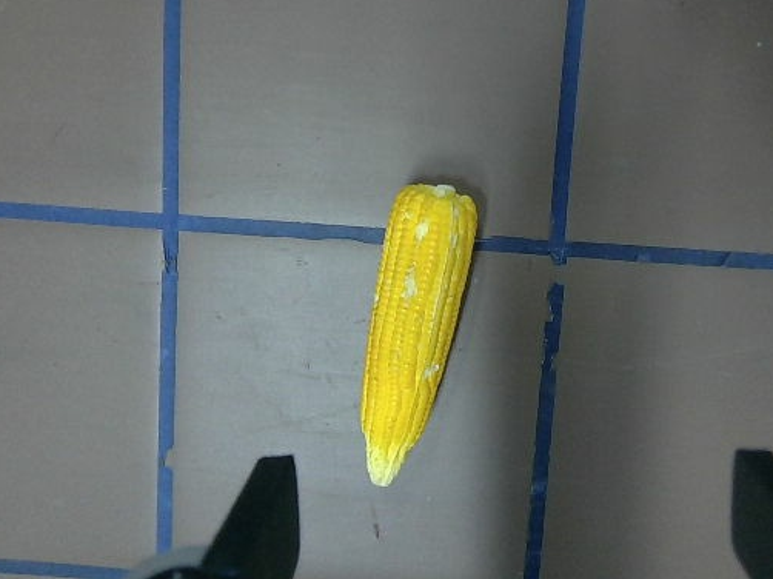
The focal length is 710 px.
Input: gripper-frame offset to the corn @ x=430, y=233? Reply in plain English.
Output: Seen from the gripper's frame, the fingertips reach the corn by moving 27 millimetres left, 20 millimetres up and 236 millimetres forward.
